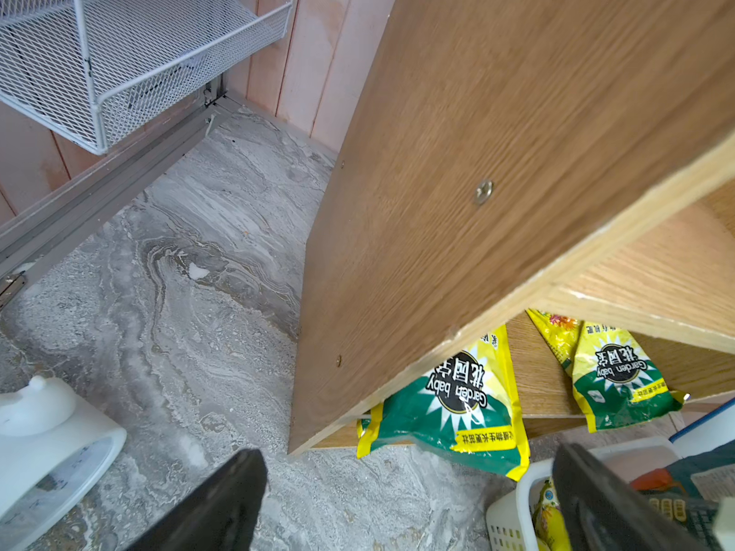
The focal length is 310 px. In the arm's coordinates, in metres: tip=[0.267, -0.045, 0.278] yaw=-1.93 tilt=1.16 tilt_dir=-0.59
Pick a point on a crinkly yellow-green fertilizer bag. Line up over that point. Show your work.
Crinkly yellow-green fertilizer bag: at (624, 395)
Going straight down, the gripper lands at: (273, 502)
Error right in the image ≈ 0.237 m
Error up in the image ≈ 0.068 m
Image right, in the arm's axes = (cos(yaw), sin(yaw)) = (cos(-1.93), sin(-1.93)) = (-0.352, -0.936)
Image up, in the arm's axes = (-sin(yaw), cos(yaw)) = (0.936, -0.352)
Move = error right × image right + error up × image up = 0.237 × (-0.352, -0.936) + 0.068 × (0.936, -0.352) = (-0.020, -0.246) m
New position = tip + move = (0.267, -0.045) + (-0.020, -0.246) = (0.247, -0.291) m
Distance to move = √((-0.020)² + (-0.246)²) = 0.247 m
Lined up already (within 0.02 m)? 0.247 ≥ 0.02, so no
